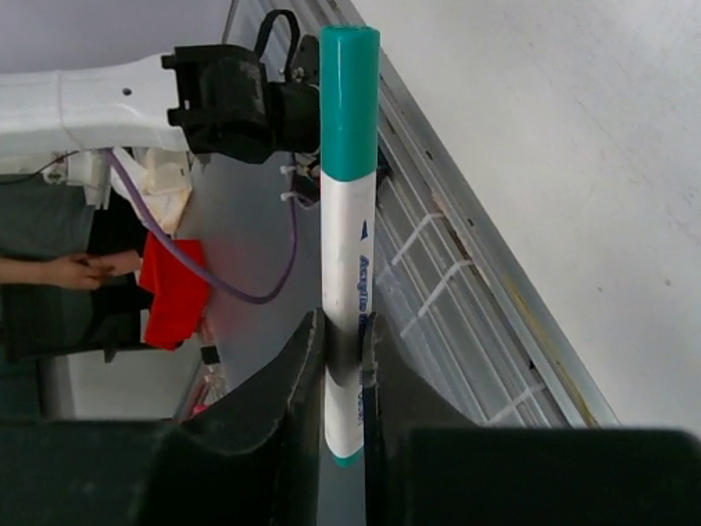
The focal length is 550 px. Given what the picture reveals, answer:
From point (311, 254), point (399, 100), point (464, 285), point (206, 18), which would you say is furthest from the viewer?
point (206, 18)

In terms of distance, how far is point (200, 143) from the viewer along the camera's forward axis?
44.0 cm

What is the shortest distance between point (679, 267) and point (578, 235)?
0.194ft

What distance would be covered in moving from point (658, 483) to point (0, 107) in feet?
1.581

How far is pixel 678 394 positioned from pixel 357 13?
0.401m

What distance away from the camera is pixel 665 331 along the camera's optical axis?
0.866 ft

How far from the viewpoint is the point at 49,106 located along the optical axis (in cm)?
41.3

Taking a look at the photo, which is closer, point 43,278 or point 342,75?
point 342,75

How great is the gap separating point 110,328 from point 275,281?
1.753m

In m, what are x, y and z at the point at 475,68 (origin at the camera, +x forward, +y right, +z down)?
(0.365, 0.085, -0.132)

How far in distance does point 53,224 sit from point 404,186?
60.68 inches

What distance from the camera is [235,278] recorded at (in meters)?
0.780

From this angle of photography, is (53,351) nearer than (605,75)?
No

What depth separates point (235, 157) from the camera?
1.545ft

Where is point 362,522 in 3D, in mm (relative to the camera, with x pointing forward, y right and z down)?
(515, 12, 247)

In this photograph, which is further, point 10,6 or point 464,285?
point 10,6

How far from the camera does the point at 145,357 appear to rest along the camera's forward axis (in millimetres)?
2276

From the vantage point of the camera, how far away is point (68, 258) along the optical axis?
1.656 m

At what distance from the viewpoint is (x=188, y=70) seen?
430 millimetres

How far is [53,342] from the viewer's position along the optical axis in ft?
6.798

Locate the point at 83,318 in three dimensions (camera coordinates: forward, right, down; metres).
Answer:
(2.137, -1.032, 0.215)

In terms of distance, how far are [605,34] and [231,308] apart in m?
0.628

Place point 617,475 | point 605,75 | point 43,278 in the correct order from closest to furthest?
1. point 617,475
2. point 605,75
3. point 43,278
